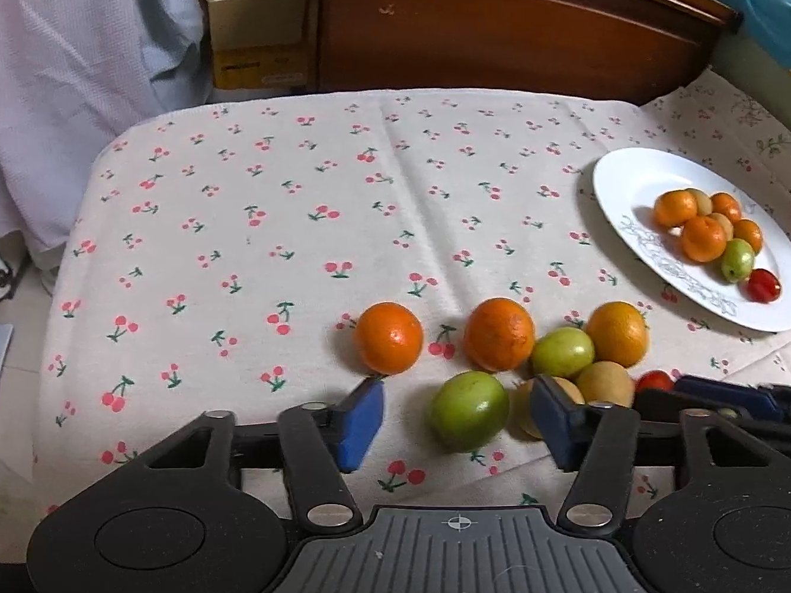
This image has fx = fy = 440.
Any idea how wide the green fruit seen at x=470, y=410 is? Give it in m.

0.033 metres

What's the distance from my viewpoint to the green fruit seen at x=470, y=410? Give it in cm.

15.8 centimetres

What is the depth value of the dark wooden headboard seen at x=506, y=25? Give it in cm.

38.7 centimetres

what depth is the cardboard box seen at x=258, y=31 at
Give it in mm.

439 millimetres

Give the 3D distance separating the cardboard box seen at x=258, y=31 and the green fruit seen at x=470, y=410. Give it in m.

0.516 metres

